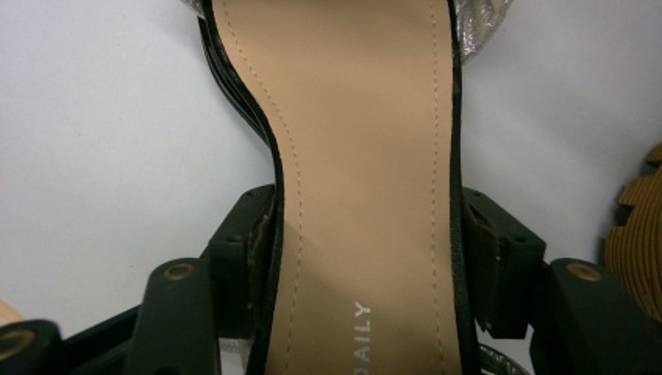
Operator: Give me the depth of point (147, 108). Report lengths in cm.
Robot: approximately 12.2 centimetres
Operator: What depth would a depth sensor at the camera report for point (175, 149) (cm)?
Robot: approximately 12.1 centimetres
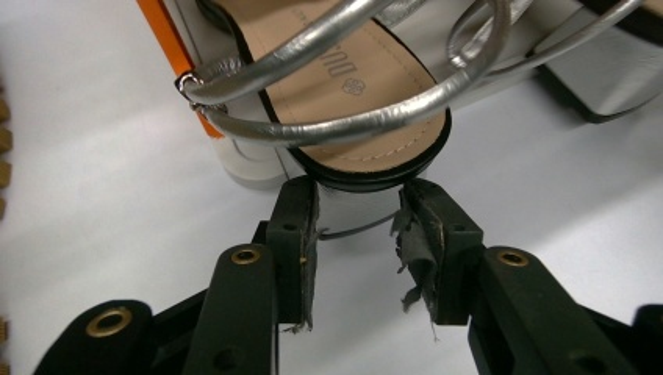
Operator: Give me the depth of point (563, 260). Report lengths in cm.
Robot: approximately 15.2 centimetres
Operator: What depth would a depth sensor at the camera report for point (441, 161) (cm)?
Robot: approximately 16.8 centimetres
